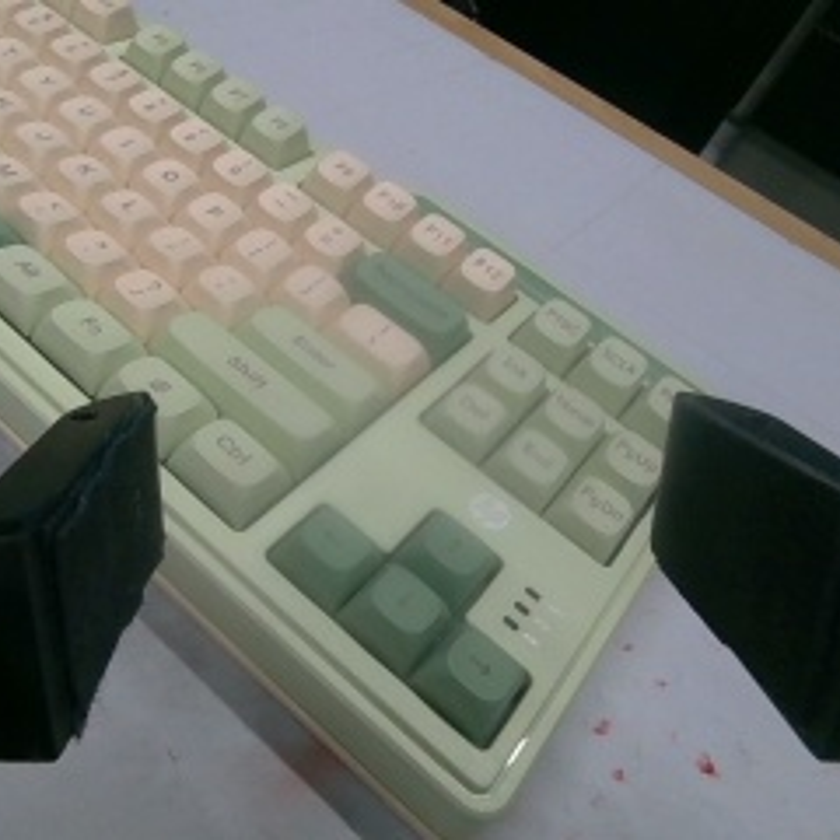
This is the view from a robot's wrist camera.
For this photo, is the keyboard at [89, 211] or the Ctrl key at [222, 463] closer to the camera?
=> The Ctrl key
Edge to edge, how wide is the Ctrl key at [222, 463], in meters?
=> ~0.022 m
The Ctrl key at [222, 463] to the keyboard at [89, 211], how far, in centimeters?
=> ~9.2 cm
